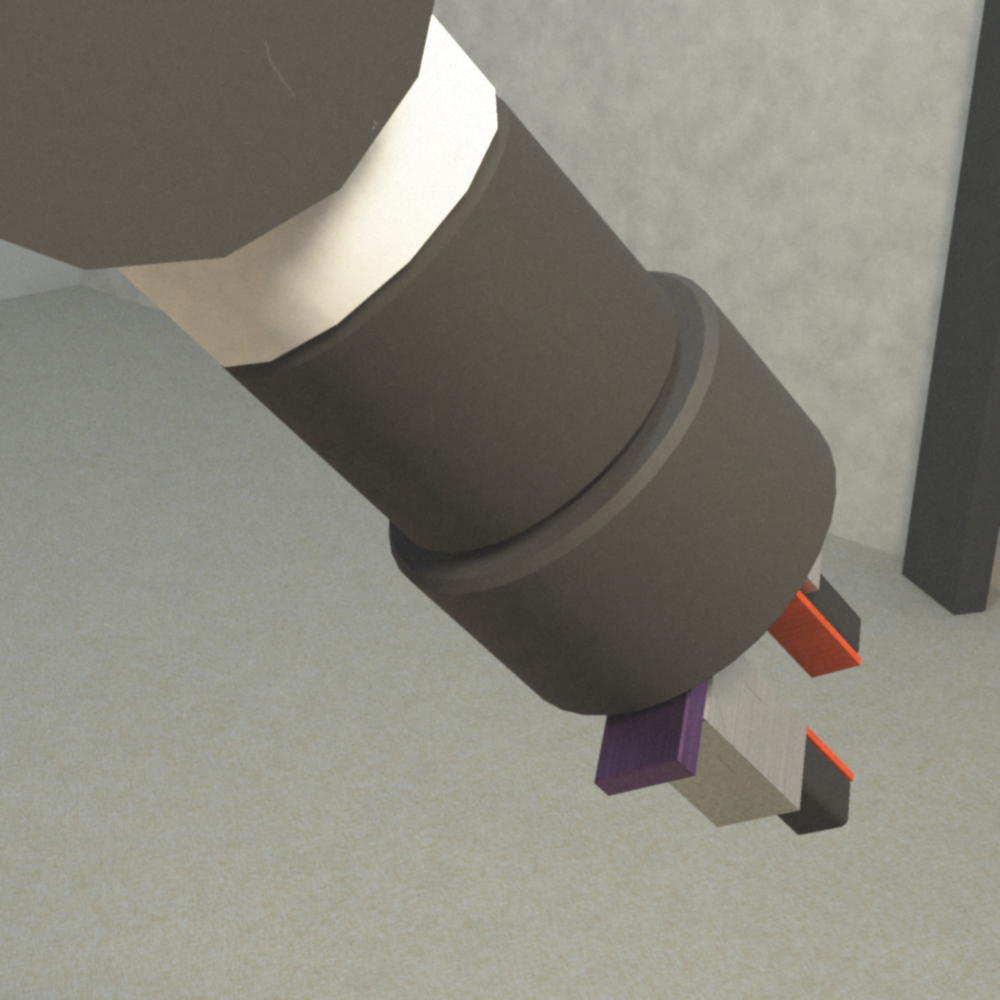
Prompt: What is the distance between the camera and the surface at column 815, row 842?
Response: 191 centimetres

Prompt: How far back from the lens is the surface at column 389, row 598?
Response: 248 centimetres

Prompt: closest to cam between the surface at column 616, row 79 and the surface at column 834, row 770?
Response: the surface at column 834, row 770

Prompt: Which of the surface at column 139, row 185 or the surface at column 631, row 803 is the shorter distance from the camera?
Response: the surface at column 139, row 185

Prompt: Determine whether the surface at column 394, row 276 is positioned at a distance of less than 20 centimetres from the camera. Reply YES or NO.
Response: NO

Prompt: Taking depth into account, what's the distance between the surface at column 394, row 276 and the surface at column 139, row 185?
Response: 5 centimetres

